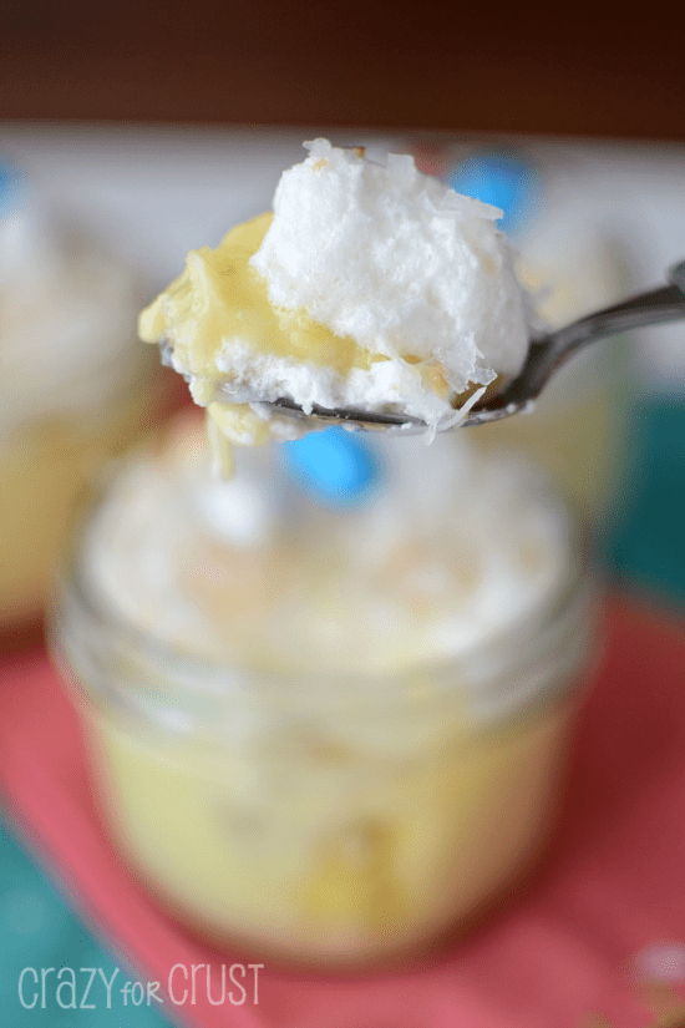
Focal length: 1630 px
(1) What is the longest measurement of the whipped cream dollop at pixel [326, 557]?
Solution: About 0.072 metres
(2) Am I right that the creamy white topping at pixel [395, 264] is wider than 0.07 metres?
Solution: No
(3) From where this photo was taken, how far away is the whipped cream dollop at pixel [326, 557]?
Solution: About 0.245 metres
